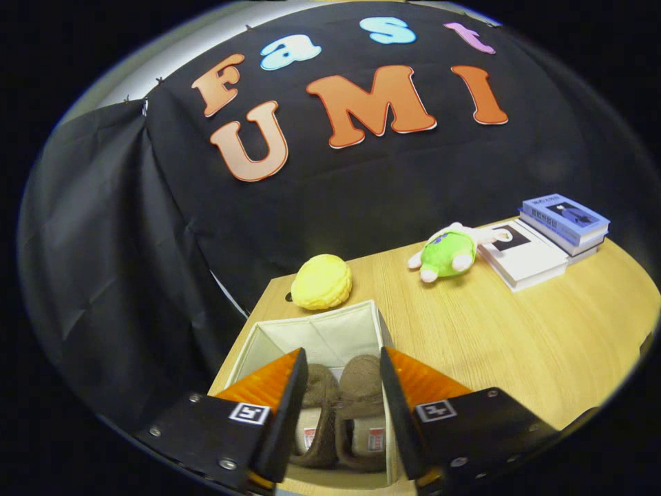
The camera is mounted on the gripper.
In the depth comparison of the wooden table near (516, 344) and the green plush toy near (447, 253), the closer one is the wooden table.
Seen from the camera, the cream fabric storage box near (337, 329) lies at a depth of 30.0 centimetres.
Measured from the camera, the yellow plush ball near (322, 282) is 52.2 centimetres away.
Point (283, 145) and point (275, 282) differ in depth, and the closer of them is point (283, 145).
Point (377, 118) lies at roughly 59.9 centimetres from the camera.
